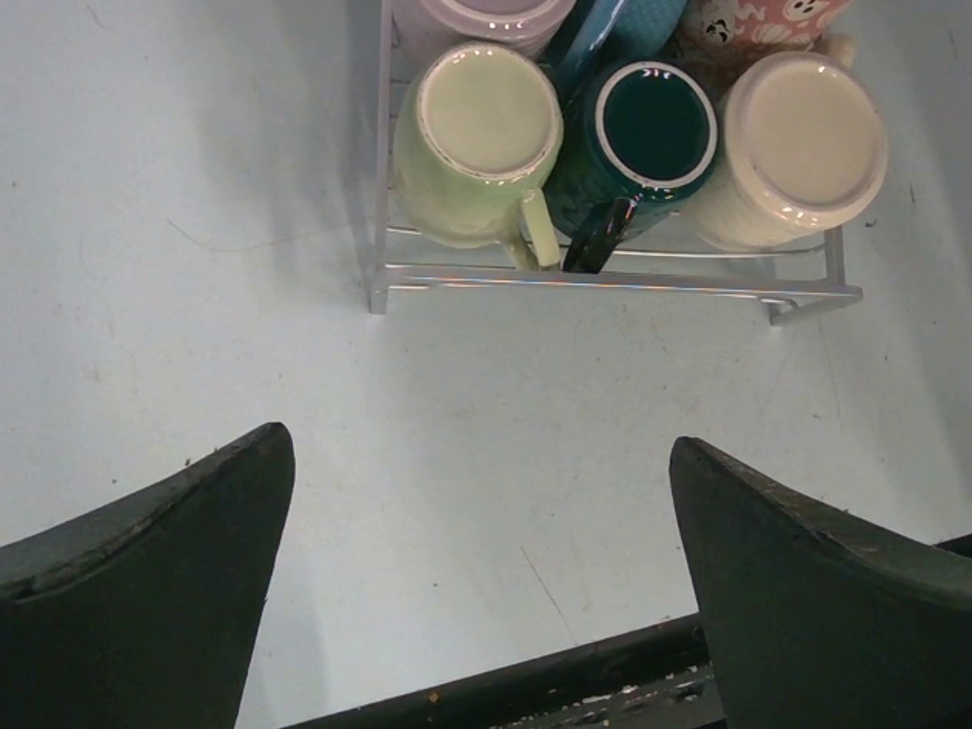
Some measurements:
To push the dark teal mug away from the gripper, which side of it should your hand go on, right or left, as seen from the camera?
Left.
Which half of the frame is the worse place to drop a tool that must not touch the dark teal mug, right or left?
Right.
